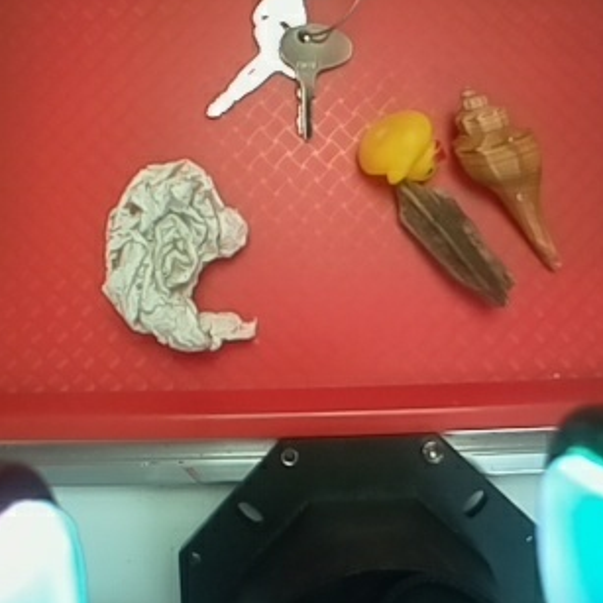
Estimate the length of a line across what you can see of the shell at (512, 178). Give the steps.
True size ≈ 2.8 cm
Edges: (493, 195), (540, 154)
Size in pixels = √((540 − 493)² + (195 − 154)²) = 62 px
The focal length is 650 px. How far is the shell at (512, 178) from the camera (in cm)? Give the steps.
Depth = focal length × true size ÷ size in pixels = 650 × 2.8 ÷ 62 = 29.4 cm
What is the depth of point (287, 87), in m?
0.301
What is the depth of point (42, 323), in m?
0.293
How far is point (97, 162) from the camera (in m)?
0.298
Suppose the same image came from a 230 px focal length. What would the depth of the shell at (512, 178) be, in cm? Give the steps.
Depth = focal length × true size ÷ size in pixels = 230 × 2.8 ÷ 62 = 10.4 cm
